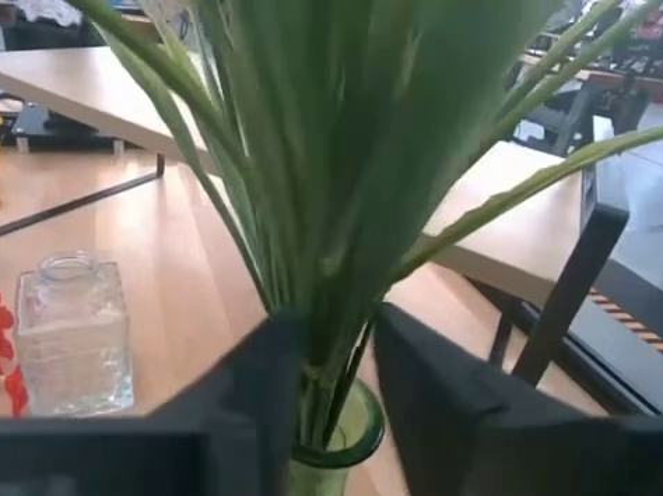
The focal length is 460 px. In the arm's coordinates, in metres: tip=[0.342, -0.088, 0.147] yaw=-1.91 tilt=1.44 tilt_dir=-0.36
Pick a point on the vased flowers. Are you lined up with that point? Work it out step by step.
Vased flowers: at (329, 210)
Where the gripper would land if lowered vertically: (340, 343)
Gap right in the image ~ -0.010 m
Gap up in the image ~ -0.008 m, after correcting for the viewing angle (in raw pixels, the point is above the landing spot)
Image right, in the arm's axes = (cos(yaw), sin(yaw)) = (cos(-1.91), sin(-1.91)) = (-0.333, -0.943)
Image up, in the arm's axes = (-sin(yaw), cos(yaw)) = (0.943, -0.333)
Move = gap right * image right + gap up * image up = -0.010 * (-0.333, -0.943) + (-0.008) * (0.943, -0.333) = (-0.004, 0.012) m
Goal = tip + move = (0.342, -0.088) + (-0.004, 0.012) = (0.338, -0.076) m
Length of the move = sqrt((-0.004)**2 + 0.012**2) = 0.013 m
Lined up (within 0.02 m)? 0.013 < 0.02, so yes
